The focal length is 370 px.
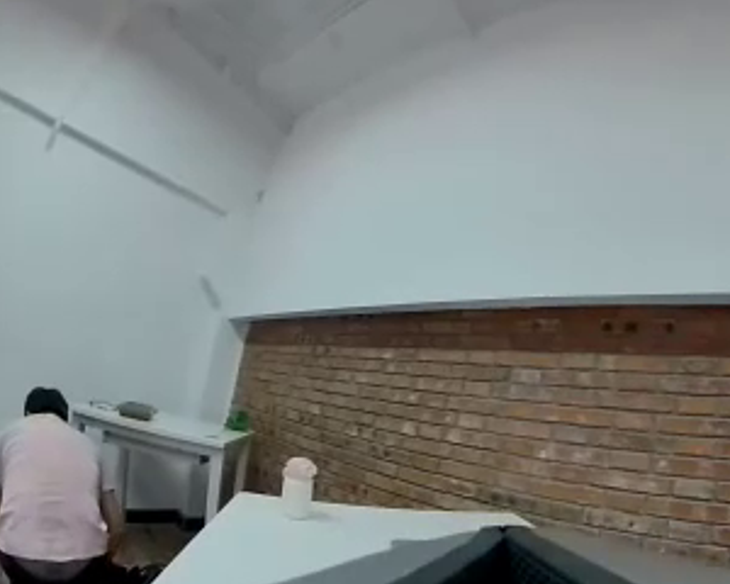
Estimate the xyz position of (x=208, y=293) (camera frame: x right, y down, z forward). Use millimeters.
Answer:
(-1095, -4, 2664)

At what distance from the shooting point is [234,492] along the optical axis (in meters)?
2.016

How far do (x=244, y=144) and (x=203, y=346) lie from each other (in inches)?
60.16

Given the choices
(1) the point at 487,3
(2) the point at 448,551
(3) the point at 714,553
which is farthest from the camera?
(1) the point at 487,3

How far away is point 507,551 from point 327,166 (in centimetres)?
245.4

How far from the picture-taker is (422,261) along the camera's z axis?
144.0 cm

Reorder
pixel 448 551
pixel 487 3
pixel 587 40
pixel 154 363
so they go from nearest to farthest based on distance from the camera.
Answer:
pixel 448 551, pixel 587 40, pixel 487 3, pixel 154 363

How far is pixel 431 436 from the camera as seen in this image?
4.185 feet

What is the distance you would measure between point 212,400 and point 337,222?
4.806ft

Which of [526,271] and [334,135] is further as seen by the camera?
[334,135]

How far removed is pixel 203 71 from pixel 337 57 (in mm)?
1034

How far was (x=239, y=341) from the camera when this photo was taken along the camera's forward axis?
268.4 centimetres

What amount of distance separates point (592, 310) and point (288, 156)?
2.587m

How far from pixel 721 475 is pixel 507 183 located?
1.185 meters

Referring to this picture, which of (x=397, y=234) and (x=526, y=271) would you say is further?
(x=397, y=234)

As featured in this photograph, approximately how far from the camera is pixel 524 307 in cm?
111.3

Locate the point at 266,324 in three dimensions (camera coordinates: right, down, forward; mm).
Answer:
(-650, 207, 2518)

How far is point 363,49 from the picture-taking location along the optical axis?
232.3cm

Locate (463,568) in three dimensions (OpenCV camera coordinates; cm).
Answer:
(2.1, 7.2, 7.8)

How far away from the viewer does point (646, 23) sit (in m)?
1.070

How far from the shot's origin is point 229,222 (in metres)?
2.831

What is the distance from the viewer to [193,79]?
8.652 ft

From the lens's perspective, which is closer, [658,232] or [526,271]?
[658,232]
